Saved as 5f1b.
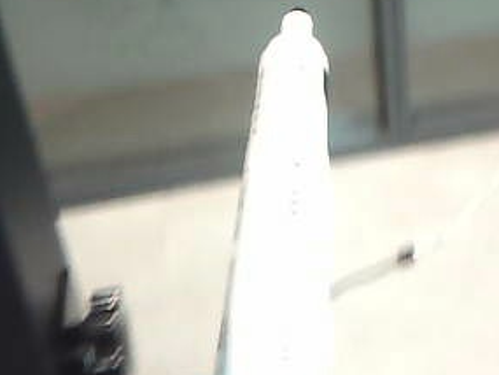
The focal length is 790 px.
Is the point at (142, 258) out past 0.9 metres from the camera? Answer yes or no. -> yes
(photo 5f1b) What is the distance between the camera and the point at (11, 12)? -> about 1.53 metres
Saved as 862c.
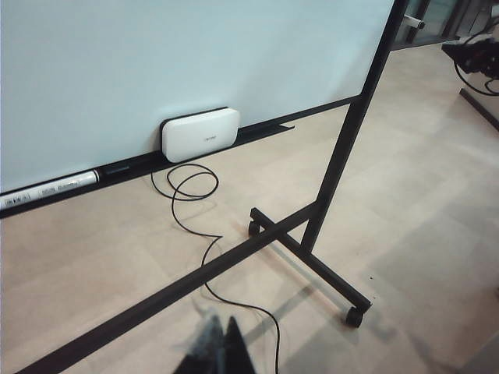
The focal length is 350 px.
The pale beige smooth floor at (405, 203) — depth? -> about 1.71 metres
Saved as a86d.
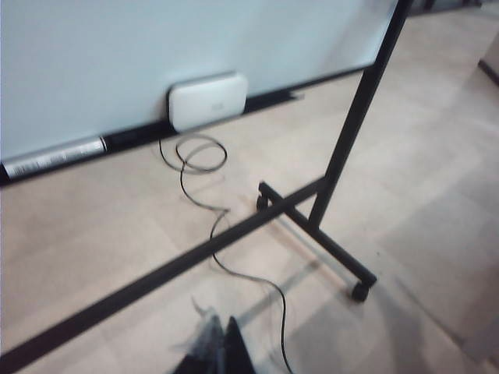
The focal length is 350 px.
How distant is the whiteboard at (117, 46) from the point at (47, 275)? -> about 0.90 metres
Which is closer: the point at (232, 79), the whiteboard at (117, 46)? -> the whiteboard at (117, 46)
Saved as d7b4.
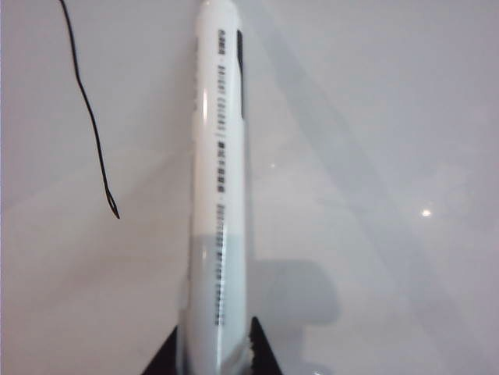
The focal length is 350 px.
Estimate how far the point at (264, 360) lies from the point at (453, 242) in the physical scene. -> about 0.08 metres
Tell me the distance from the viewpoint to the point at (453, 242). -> about 0.12 metres
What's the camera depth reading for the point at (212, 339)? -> about 0.08 metres
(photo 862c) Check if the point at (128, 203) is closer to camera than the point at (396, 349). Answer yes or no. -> no
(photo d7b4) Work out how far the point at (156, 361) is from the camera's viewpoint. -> about 0.08 metres
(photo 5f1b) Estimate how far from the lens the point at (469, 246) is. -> about 1.60 metres
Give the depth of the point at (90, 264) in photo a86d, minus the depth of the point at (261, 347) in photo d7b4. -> 1.01 metres
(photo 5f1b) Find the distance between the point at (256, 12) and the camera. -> about 1.56 metres
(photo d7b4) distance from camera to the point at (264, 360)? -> about 0.08 metres
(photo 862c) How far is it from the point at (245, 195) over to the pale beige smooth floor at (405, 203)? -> about 0.78 metres
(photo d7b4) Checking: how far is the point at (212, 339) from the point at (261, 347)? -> about 0.01 metres
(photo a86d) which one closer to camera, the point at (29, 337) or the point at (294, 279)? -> the point at (29, 337)
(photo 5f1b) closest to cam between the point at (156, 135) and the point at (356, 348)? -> the point at (356, 348)
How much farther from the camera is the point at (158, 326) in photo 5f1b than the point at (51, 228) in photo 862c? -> 0.28 metres
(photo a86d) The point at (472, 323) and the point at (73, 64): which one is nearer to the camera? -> the point at (73, 64)
